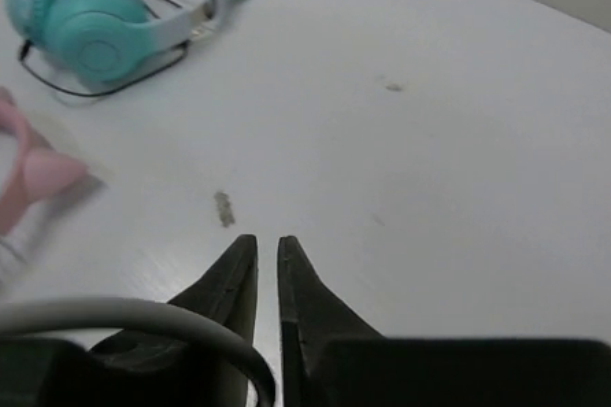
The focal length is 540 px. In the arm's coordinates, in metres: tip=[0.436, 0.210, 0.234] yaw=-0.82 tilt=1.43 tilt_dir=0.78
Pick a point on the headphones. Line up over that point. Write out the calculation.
Headphones: pixel (97, 28)
Spot straight below the gripper: (327, 391)
Gap right in the image ≈ -0.173 m
Gap up in the image ≈ 0.268 m
Image right, in the arm's axes = (cos(yaw), sin(yaw)) = (cos(-0.82), sin(-0.82)) = (0.682, -0.731)
Image up, in the arm's axes = (-sin(yaw), cos(yaw)) = (0.731, 0.682)
Move = gap right × image right + gap up × image up = -0.173 × (0.682, -0.731) + 0.268 × (0.731, 0.682) = (0.078, 0.309) m
Goal = tip + move = (0.436, 0.210) + (0.078, 0.309) = (0.514, 0.519) m
Length of the move = √(0.078² + 0.309²) = 0.319 m
Already lined up (within 0.02 m)? 0.319 ≥ 0.02, so no
